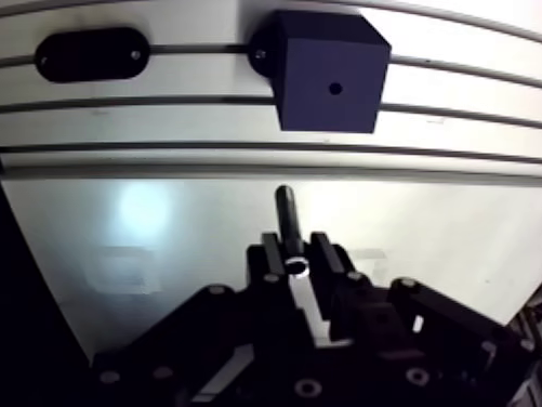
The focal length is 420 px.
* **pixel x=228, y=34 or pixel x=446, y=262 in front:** Pixel x=228, y=34
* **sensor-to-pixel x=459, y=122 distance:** 15.7 inches
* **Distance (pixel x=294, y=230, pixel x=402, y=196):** 11.7 inches
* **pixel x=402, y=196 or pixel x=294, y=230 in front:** Pixel x=294, y=230
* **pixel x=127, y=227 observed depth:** 17.6 inches
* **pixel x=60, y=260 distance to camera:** 18.7 inches
